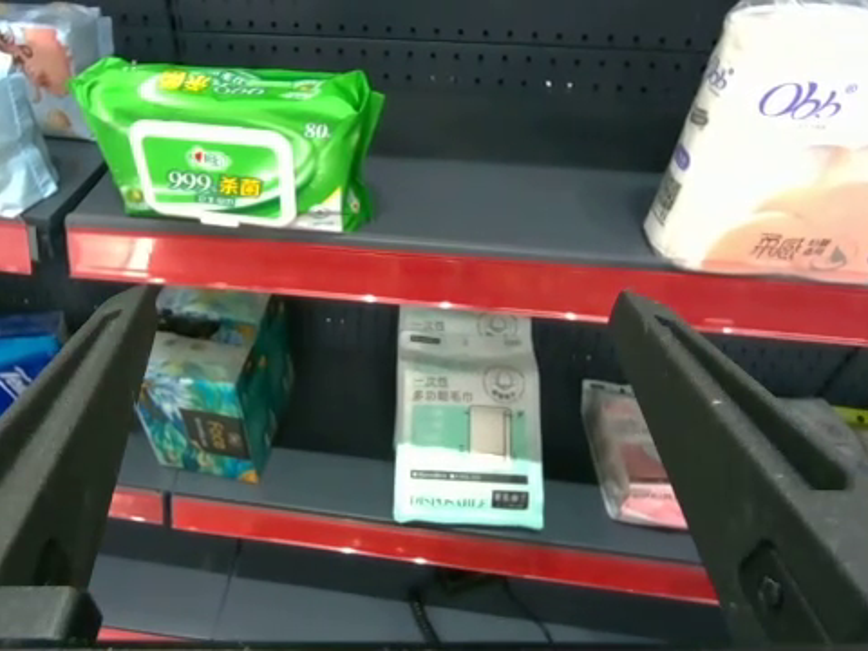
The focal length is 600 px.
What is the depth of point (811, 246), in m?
0.389
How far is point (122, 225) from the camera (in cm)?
44.5
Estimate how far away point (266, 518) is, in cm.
68.8
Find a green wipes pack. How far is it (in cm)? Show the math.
Pixel: (232, 145)
Endpoints: (97, 138), (364, 152)
Size in pixels = √((364 − 97)² + (152 − 138)²) = 267 px
Physical size ≈ 18.2 cm
Depth = focal length × physical size / size in pixels = 600 × 18.2 / 267 = 40.9 cm
